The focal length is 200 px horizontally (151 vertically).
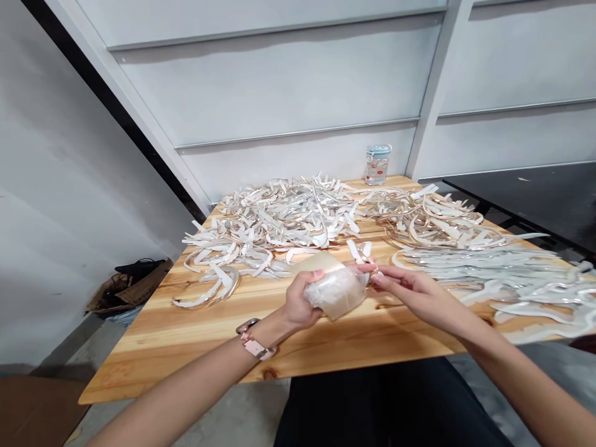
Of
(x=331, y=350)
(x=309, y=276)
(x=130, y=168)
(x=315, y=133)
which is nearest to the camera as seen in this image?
(x=309, y=276)

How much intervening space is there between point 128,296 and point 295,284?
1270 millimetres

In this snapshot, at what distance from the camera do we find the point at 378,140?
0.736 m

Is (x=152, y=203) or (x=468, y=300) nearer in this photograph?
(x=468, y=300)

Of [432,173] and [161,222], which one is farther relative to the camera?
[161,222]

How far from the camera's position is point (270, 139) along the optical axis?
74.3 centimetres

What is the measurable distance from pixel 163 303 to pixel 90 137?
1282 millimetres

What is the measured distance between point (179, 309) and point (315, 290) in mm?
298

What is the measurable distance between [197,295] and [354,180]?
744mm

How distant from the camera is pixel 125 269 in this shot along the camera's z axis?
1.258 meters

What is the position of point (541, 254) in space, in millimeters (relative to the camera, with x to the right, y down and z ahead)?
(459, 78, 337)

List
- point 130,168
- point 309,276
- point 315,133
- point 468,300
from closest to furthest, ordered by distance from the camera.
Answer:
1. point 309,276
2. point 468,300
3. point 315,133
4. point 130,168

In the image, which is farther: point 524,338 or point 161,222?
point 161,222

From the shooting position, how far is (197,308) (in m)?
0.362

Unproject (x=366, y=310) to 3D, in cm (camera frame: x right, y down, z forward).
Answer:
(11.0, 18.5, 30.2)

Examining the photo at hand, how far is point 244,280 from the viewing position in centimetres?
40.3

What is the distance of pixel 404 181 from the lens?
0.771 meters

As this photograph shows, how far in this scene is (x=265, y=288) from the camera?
38.2 centimetres

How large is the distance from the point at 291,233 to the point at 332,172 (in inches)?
19.16

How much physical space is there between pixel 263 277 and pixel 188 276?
0.557 ft

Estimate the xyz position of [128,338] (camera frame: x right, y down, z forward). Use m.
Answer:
(-0.269, 0.247, 0.332)

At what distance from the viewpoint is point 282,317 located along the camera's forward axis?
243 mm

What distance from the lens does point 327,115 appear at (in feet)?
2.266
